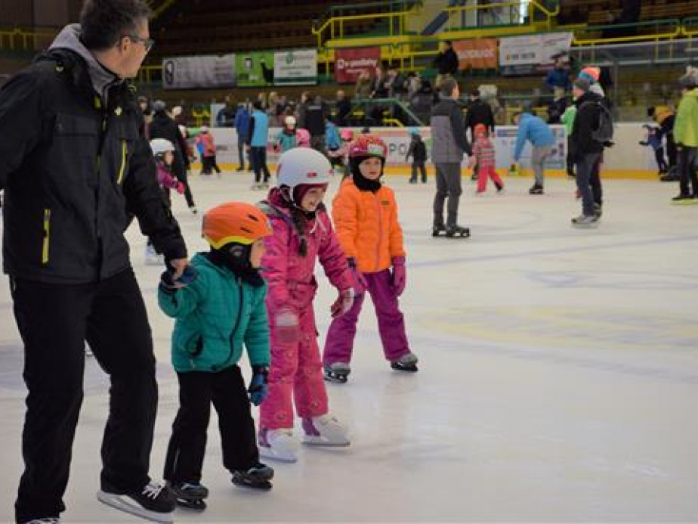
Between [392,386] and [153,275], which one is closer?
[392,386]

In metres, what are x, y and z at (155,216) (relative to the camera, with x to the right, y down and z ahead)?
(-0.53, -0.12, 2.94)

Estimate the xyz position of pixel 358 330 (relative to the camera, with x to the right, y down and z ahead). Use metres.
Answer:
(0.05, 0.39, 6.16)

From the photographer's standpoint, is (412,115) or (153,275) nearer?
(153,275)

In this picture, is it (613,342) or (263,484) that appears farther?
(613,342)

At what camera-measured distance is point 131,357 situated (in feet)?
9.37

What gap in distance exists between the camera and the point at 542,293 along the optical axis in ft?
24.0

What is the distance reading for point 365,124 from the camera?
2398cm

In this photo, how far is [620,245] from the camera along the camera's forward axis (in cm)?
1001

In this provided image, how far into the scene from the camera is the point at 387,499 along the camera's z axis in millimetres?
3236

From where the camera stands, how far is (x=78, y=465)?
11.6ft

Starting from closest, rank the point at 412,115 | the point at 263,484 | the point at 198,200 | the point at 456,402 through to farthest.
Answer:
the point at 263,484 → the point at 456,402 → the point at 198,200 → the point at 412,115

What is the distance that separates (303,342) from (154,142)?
219 inches

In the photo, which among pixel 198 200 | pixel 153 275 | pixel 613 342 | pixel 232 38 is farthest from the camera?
pixel 232 38

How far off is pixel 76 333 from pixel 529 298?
4.77 meters

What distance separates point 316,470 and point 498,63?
21.4 meters

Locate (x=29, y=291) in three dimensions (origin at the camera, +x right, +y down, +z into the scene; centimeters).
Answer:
(-80, 7, 269)

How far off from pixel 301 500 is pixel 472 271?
5.34 meters

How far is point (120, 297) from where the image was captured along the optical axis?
2.84 m

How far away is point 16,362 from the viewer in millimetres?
5260

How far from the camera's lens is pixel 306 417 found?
3878 mm

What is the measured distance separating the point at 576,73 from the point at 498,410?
1680 centimetres

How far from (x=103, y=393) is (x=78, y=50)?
223 centimetres
